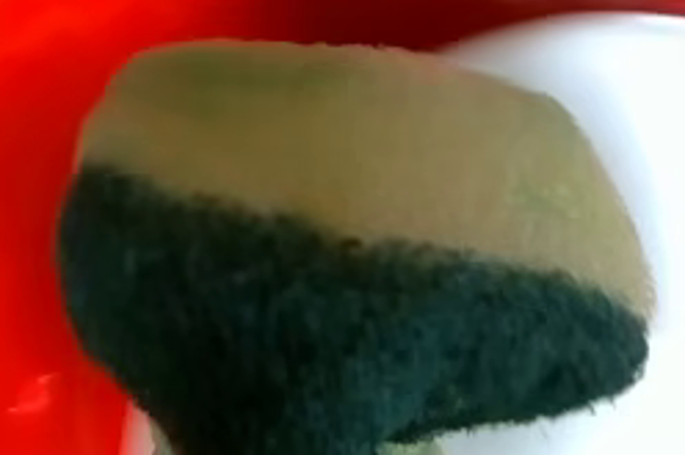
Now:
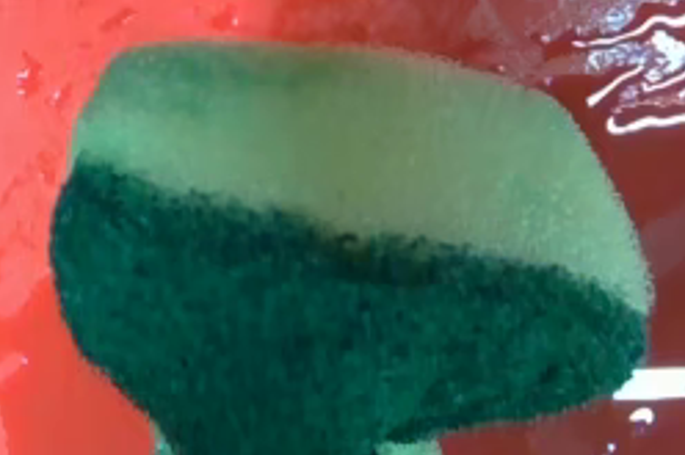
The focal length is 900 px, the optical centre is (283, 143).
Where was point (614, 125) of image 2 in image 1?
hidden
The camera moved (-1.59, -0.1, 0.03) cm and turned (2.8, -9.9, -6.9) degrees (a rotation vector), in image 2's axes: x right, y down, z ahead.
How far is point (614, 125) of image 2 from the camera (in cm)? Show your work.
In image 1: hidden, so can't triangulate
Depth by eye ≈ 18.8 cm
